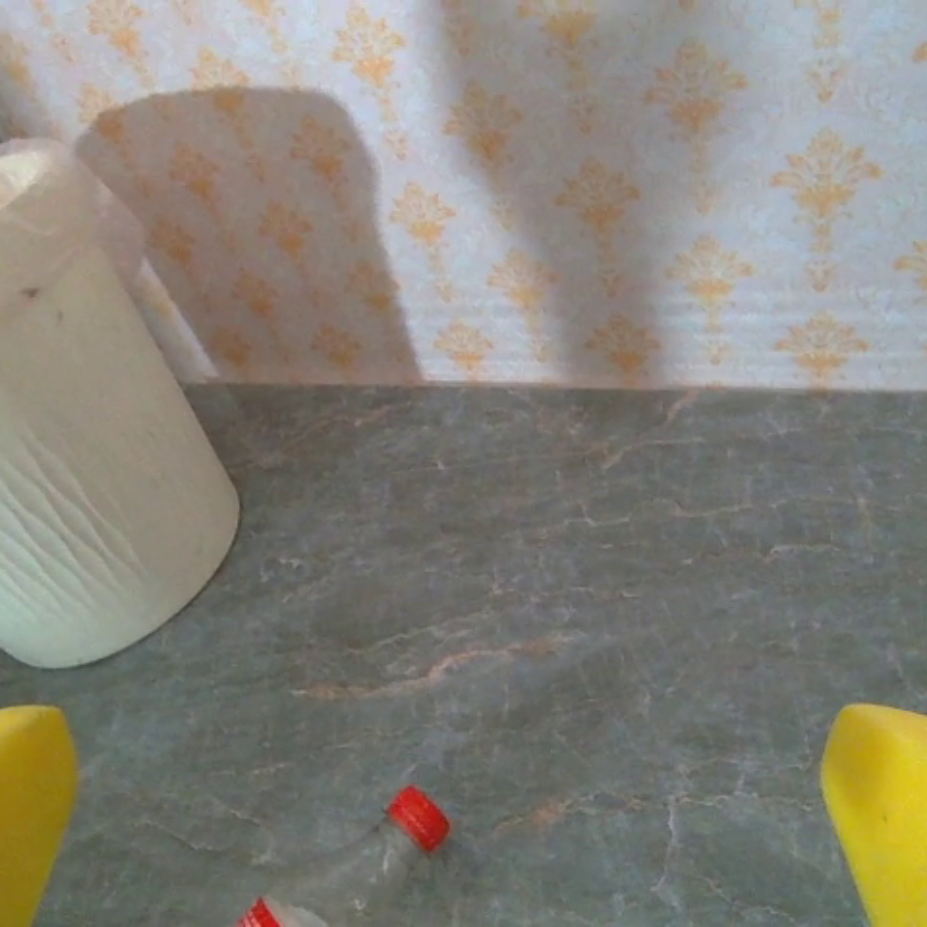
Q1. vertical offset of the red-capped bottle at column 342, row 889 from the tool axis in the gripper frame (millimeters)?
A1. Down: 272 millimeters

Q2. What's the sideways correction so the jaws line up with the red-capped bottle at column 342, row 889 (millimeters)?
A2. Left: 50 millimeters

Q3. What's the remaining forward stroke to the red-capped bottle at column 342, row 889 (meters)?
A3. 0.164 meters

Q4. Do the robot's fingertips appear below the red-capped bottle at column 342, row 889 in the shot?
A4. No

